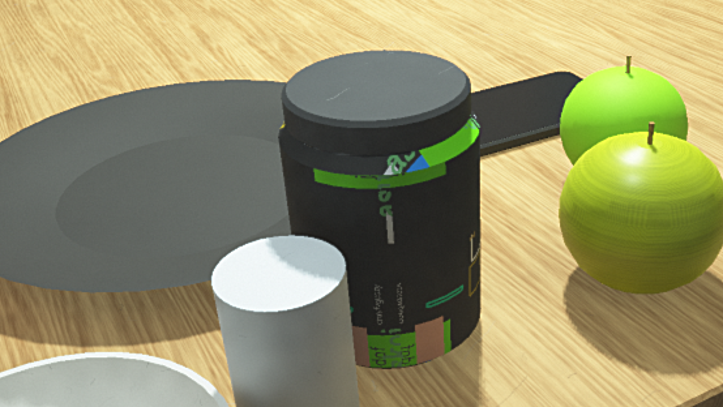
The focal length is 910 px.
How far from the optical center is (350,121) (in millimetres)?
335

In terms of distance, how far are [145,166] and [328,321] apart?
28.1cm

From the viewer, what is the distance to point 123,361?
14.48 inches

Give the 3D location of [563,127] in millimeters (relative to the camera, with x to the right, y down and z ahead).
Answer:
(113, -43, 503)

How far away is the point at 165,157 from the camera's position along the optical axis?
1.900 ft

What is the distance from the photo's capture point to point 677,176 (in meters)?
0.386

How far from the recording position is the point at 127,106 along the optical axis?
24.44 inches

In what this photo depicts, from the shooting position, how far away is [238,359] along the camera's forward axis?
33.2cm

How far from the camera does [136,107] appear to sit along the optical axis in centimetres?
62.0

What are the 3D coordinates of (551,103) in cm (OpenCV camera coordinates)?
(12.7, -6.7, 59.9)

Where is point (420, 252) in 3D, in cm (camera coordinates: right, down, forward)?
(2.4, 1.9, 35.9)

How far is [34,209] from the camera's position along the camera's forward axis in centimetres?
52.6

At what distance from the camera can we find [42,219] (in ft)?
1.697
